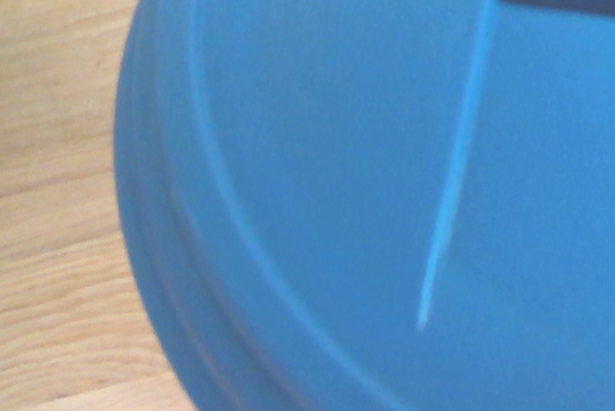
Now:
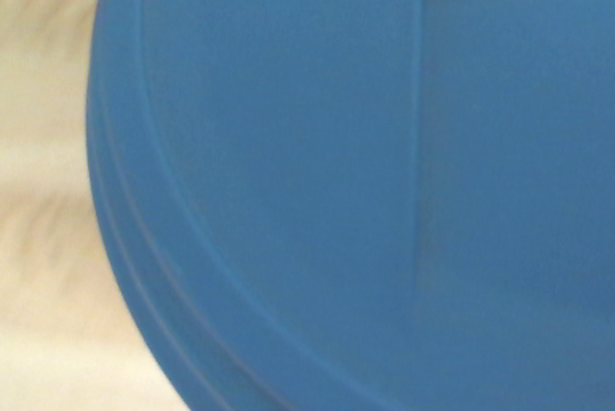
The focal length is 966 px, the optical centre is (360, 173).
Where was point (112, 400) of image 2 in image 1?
out of view
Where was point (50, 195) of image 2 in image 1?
out of view
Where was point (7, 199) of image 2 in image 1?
out of view
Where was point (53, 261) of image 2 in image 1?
out of view
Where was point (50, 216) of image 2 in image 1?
out of view
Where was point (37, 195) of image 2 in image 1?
out of view
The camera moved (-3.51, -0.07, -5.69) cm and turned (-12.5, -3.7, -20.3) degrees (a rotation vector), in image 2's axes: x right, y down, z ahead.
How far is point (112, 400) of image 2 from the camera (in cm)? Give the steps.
Match in image 1: out of view, so can't triangulate
Depth ≈ 33.8 cm
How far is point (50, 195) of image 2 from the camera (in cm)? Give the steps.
Match in image 1: out of view, so can't triangulate
Depth ≈ 35.4 cm
